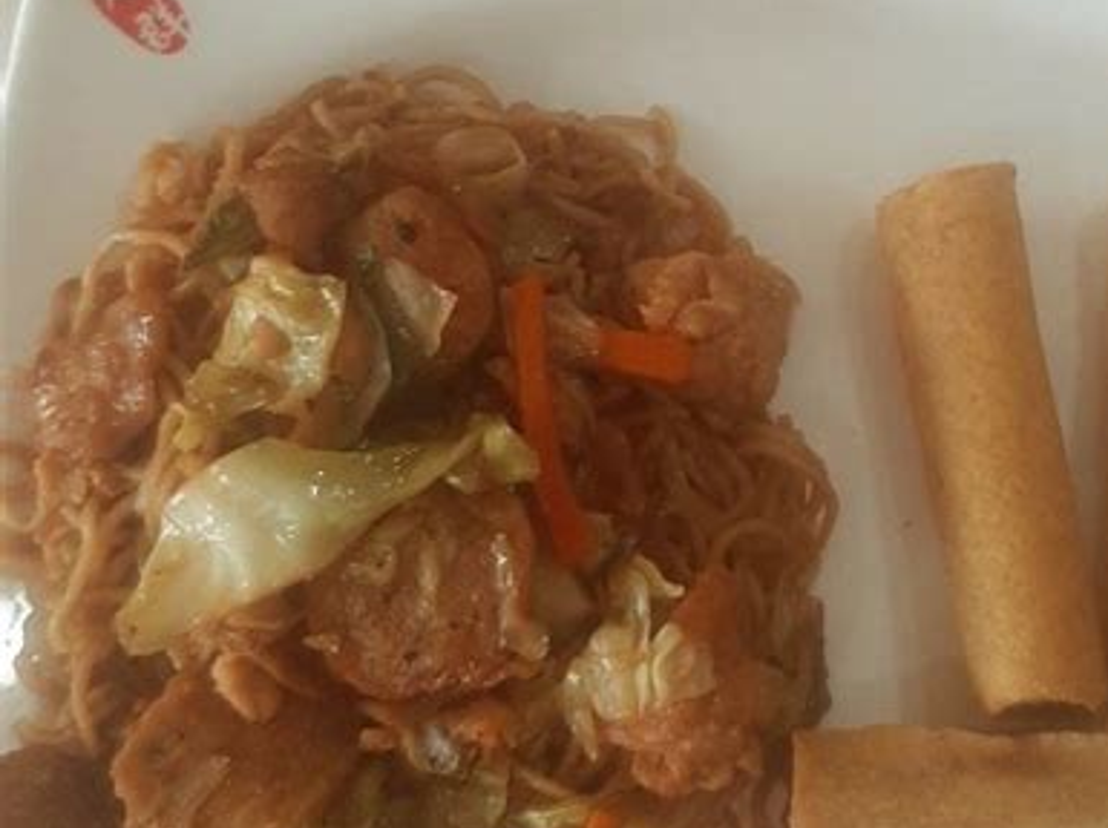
<question>need distance the meat piece at (225,786) to the crispy spring roll wrapper at (1051,809)
Use meters. Roughly is fine.</question>
<answer>0.13 metres.</answer>
<question>Judge whether the crispy spring roll wrapper at (1051,809) lies more than 0.2 metres away from the camera.</question>
<answer>Yes.</answer>
<question>does the camera sit more than 0.2 metres from the cabbage piece at (292,518)</question>
<answer>Yes.</answer>
<question>Give me the range from the camera to the meat piece at (225,786). Use meters. Roughly is fine.</question>
<answer>0.41 metres.</answer>
<question>Judging from the image, how far is the cabbage piece at (292,518) from point (948,406) in meters? Roughly is fine.</question>
<answer>0.11 metres.</answer>
<question>What's the range from the camera to point (916,380) in meters? Roughly is fine.</question>
<answer>0.46 metres.</answer>
